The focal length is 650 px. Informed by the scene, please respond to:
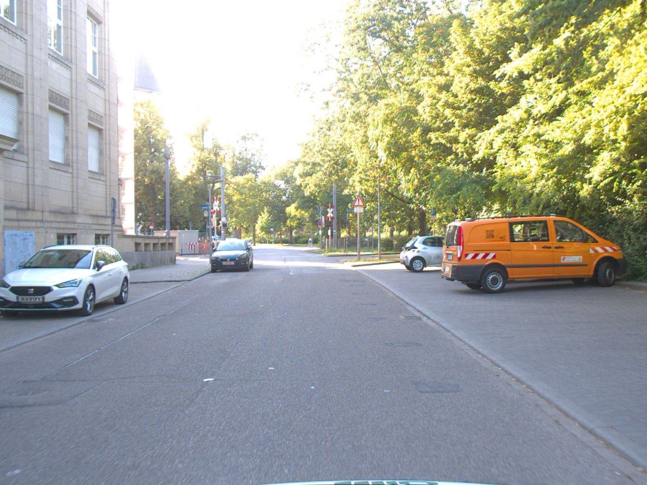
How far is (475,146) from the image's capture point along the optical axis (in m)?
25.2

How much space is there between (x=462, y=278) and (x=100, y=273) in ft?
30.1

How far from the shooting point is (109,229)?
27553 mm

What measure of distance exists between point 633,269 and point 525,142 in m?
5.30

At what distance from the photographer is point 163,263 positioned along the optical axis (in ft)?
116

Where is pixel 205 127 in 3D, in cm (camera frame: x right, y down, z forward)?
(-1370, -1274, 7669)

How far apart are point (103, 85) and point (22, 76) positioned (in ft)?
23.3

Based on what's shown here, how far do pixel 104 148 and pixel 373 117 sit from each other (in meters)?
13.2

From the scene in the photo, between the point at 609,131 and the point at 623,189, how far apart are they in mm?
5187

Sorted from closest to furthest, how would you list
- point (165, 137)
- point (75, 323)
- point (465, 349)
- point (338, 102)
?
point (465, 349) → point (75, 323) → point (338, 102) → point (165, 137)

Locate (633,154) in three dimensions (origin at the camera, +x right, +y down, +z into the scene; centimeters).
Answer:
(897, -242, 1855)

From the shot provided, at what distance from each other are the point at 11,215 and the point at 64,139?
17.6 ft

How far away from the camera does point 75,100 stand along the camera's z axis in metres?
24.5

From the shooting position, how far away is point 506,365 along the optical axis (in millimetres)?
7966

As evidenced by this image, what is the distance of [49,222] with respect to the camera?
22110 millimetres

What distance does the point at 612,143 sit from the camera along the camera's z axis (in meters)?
18.8

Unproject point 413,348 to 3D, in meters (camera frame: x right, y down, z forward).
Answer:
(1.29, 1.44, 9.31)

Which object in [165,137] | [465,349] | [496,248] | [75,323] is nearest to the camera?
[465,349]

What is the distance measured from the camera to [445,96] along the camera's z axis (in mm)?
27526

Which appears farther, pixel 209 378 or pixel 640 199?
pixel 640 199

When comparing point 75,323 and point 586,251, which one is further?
point 586,251

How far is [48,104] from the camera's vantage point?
2235 centimetres

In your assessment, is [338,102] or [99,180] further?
[338,102]
